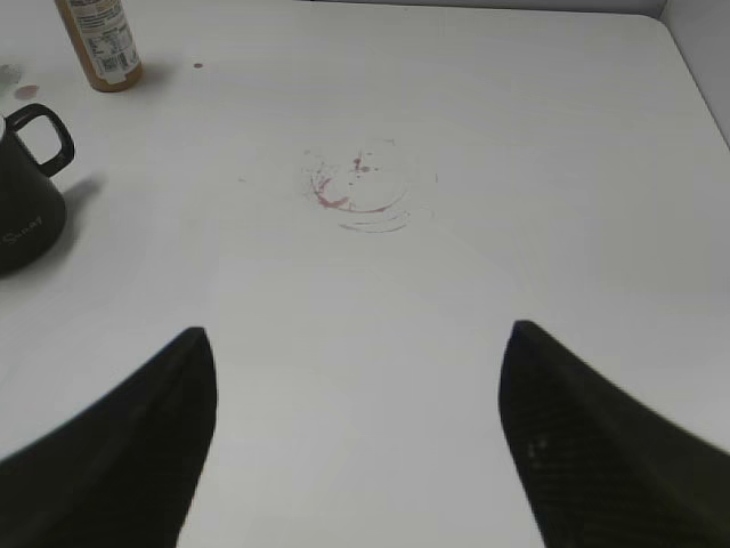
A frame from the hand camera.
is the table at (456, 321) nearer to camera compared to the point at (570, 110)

Yes

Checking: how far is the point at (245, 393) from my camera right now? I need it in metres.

0.341 m

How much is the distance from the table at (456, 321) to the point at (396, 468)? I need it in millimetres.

105 mm

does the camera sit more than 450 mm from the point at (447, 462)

No

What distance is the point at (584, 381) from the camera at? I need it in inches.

3.7 in

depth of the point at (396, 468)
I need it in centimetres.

31.4 cm

